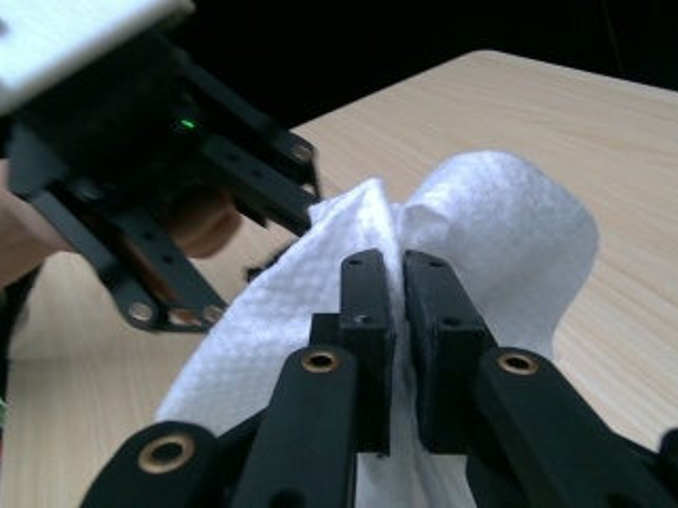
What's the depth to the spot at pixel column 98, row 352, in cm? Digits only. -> 32.2
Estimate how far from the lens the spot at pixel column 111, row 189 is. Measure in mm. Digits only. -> 149
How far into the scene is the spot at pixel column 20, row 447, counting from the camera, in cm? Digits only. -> 27.4
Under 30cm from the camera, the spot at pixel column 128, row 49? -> yes
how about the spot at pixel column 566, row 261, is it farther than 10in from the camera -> no
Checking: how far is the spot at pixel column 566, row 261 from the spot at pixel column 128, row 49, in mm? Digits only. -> 140
